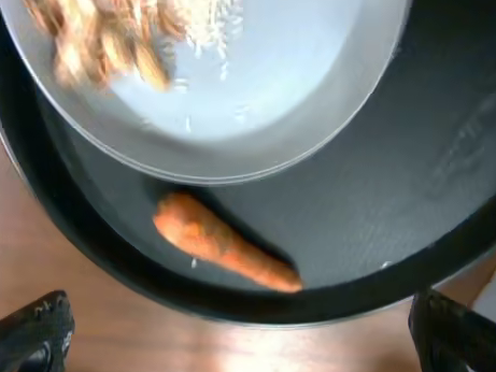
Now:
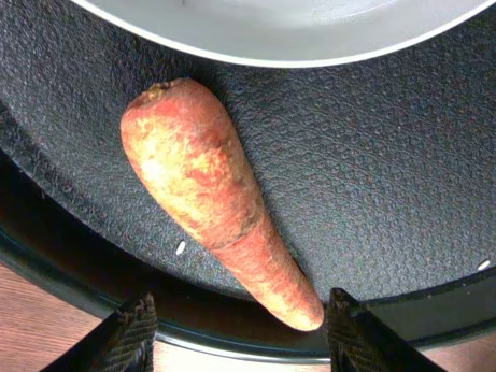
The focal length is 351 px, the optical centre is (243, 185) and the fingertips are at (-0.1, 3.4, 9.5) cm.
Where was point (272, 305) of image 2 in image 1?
[260, 281]
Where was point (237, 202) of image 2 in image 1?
[212, 241]
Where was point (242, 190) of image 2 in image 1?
[213, 236]
